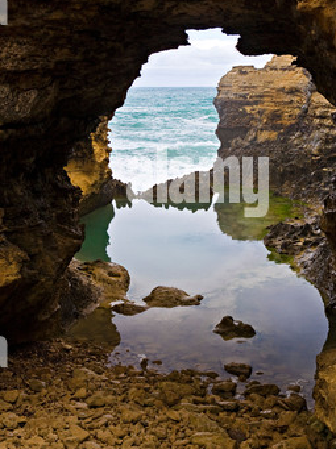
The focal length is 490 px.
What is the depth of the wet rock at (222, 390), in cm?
755.5
